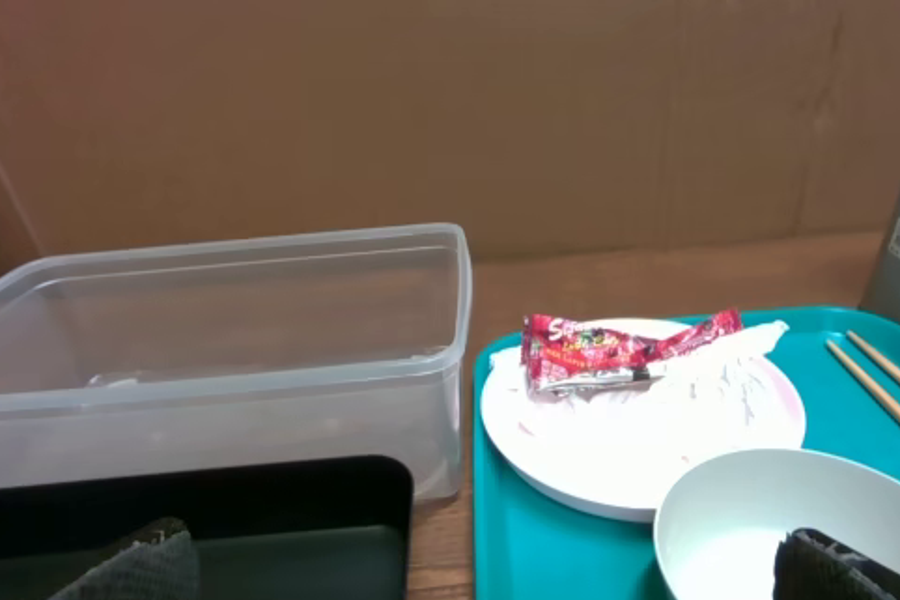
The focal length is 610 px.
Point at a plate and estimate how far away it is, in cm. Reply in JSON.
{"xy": [609, 466], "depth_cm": 32.3}
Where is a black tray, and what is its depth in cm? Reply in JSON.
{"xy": [297, 524], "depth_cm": 31.4}
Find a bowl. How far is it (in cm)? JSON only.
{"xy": [755, 494], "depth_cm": 27.6}
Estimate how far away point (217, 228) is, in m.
0.617
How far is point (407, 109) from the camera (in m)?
0.552
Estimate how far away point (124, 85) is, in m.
0.547
